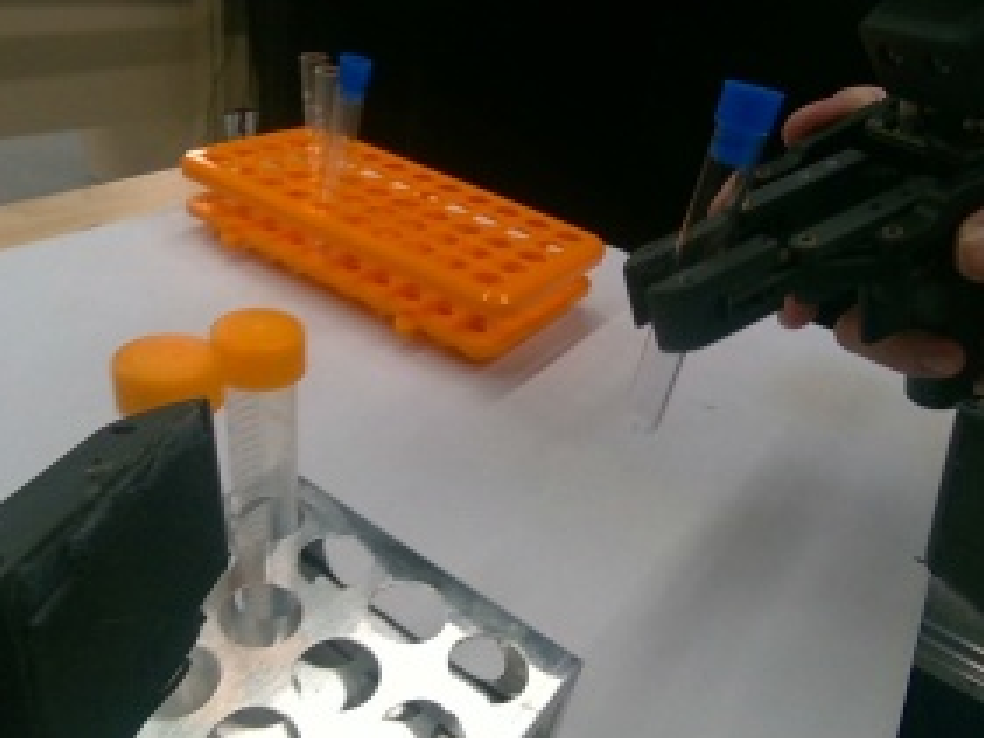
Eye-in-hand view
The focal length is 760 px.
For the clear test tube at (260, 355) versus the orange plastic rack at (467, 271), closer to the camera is the clear test tube.
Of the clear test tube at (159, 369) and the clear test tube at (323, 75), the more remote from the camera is the clear test tube at (323, 75).
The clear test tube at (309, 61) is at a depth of 438 millimeters.
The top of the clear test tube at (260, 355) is 128 millimeters above the table.
